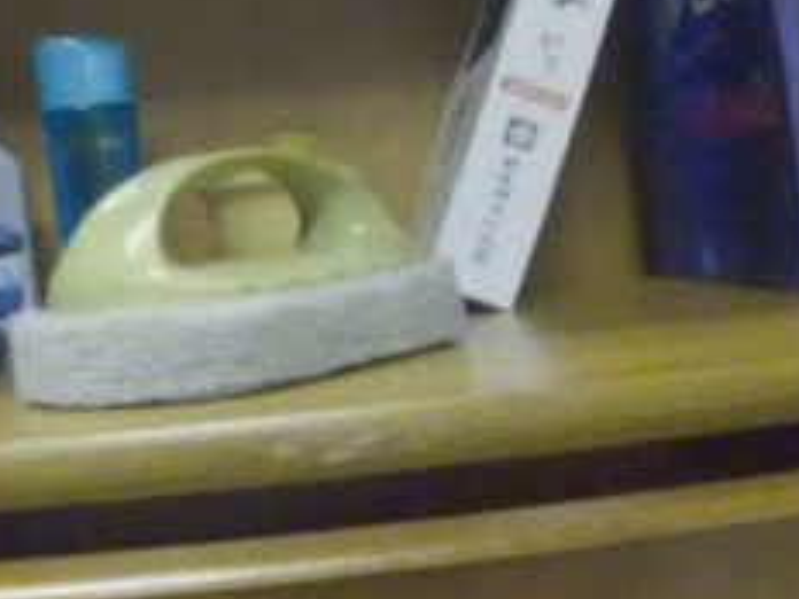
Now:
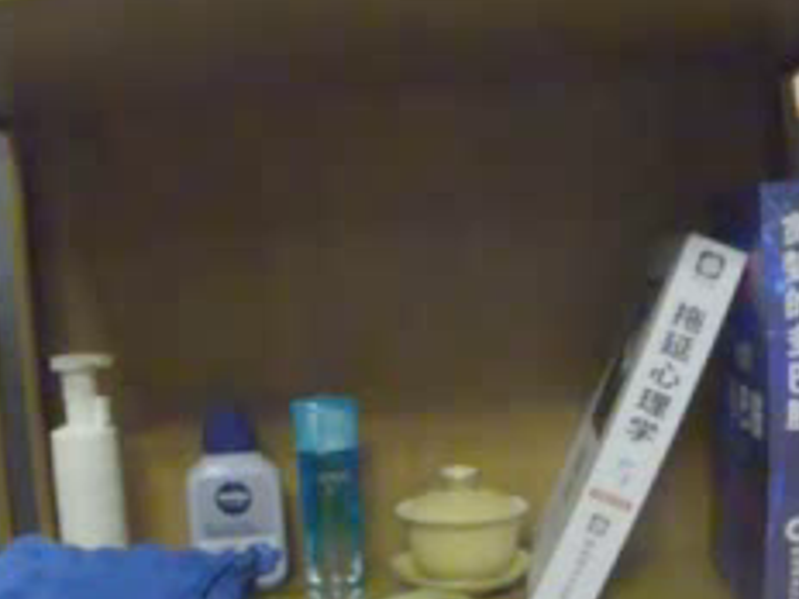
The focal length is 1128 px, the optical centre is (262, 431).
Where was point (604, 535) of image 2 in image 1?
[531, 151]
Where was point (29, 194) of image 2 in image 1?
out of view
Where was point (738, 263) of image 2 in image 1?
out of view
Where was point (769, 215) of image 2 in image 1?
out of view
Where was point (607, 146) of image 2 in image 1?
out of view
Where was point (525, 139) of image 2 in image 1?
out of view
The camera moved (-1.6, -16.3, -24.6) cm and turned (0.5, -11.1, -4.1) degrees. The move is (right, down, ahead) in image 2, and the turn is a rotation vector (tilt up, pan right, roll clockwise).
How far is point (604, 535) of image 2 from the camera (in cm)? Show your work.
In image 1: (531, 151)
Lens distortion: too large to triangulate
Depth by eye ≈ 59.4 cm
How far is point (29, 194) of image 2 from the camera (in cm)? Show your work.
In image 1: out of view, so can't triangulate
Depth by eye ≈ 77.2 cm
